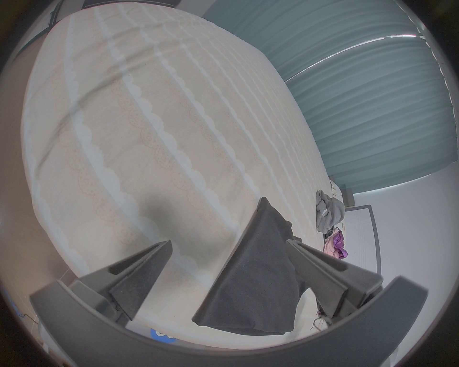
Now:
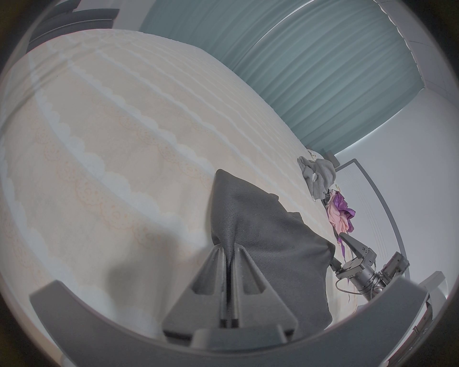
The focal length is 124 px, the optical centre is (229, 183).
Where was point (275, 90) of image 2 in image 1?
[319, 114]
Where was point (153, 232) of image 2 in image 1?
[225, 229]
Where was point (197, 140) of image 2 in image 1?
[255, 171]
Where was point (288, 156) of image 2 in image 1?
[310, 188]
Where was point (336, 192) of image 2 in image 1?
[339, 231]
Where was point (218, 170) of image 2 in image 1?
[262, 197]
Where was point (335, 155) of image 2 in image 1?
[353, 194]
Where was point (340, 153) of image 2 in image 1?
[359, 194]
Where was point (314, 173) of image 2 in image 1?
[326, 209]
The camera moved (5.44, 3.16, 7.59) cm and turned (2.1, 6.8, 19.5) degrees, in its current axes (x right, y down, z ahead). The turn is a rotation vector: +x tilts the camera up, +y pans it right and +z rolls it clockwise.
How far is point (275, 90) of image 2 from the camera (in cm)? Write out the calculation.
In image 1: (319, 114)
Lens distortion: too large to triangulate
Depth ~ 112.8 cm
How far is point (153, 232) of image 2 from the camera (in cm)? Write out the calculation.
In image 1: (225, 229)
Lens distortion: too large to triangulate
Depth ~ 8.0 cm
